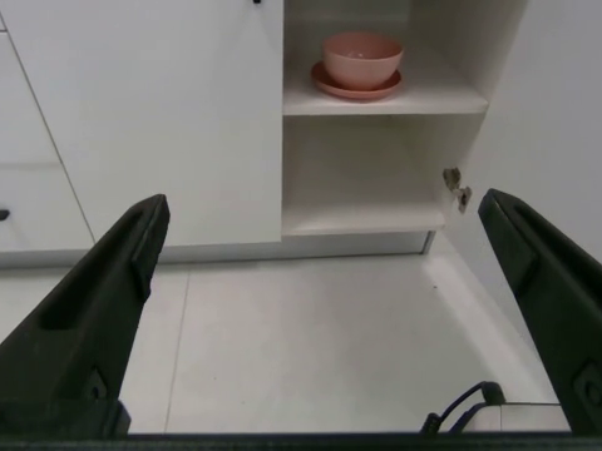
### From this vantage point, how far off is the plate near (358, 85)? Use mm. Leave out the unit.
716

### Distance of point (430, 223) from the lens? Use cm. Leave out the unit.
91.3

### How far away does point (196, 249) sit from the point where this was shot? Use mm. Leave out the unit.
923

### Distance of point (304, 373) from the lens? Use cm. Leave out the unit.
77.0

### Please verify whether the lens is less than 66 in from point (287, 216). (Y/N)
Y

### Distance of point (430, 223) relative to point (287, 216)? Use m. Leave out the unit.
0.318

